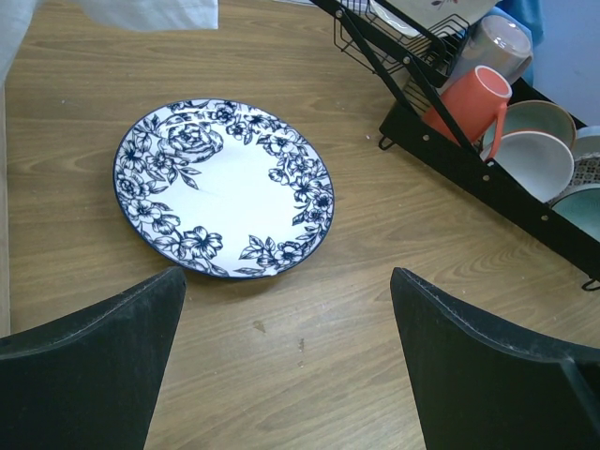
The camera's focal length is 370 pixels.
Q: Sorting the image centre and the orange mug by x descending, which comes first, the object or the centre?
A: the object
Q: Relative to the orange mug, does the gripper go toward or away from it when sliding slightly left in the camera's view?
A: away from
